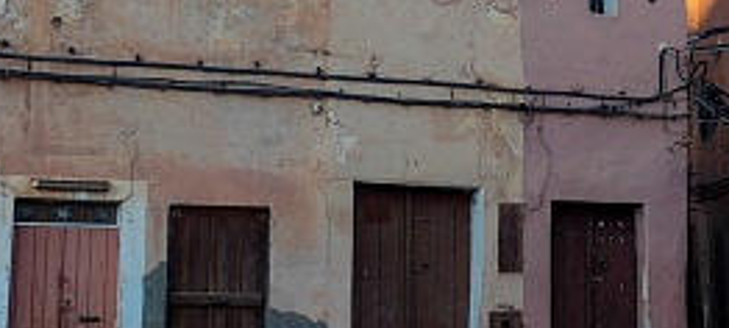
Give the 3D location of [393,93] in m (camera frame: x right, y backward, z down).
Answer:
(0.29, -12.32, -0.72)

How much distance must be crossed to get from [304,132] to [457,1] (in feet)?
7.26

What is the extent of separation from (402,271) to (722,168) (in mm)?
7941

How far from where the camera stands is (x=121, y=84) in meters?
11.3

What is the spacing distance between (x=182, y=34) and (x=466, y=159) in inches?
125

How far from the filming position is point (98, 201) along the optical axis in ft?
36.6

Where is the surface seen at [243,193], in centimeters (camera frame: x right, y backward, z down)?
(-116, -1170, 28)

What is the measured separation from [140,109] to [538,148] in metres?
4.21

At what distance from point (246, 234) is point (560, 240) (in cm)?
353

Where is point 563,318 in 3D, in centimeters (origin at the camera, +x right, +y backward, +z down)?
(212, -1317, 164)

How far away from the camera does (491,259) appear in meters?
12.6

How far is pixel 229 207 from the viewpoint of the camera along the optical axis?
11721 mm

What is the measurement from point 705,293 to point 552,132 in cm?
732

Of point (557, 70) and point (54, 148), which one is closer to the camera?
point (54, 148)

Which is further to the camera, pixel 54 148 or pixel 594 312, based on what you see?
pixel 594 312

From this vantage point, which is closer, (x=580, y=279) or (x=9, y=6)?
(x=9, y=6)

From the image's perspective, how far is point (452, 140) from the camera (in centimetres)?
1253

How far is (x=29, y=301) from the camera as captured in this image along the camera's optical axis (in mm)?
10925

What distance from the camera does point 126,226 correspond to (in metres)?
11.2

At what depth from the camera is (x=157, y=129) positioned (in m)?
11.4

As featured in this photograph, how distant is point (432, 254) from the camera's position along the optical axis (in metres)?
12.6
